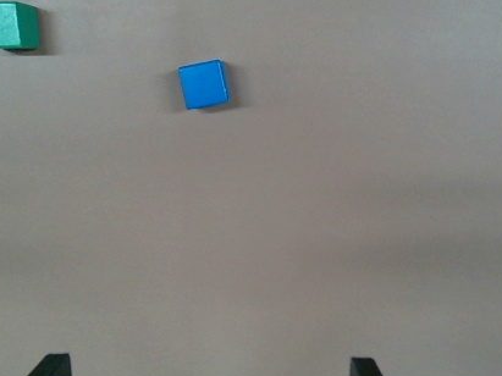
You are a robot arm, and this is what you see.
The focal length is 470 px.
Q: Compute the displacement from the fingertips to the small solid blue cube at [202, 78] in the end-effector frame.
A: left: 38 mm, up: 150 mm and forward: 403 mm
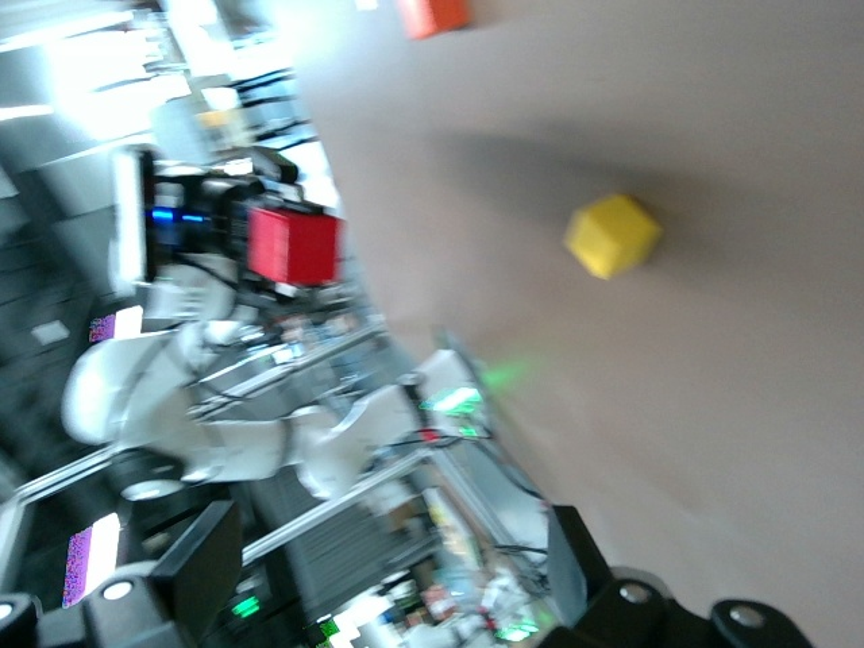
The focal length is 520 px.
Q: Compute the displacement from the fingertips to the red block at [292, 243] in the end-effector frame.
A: left: 97 mm, up: 95 mm and forward: 250 mm
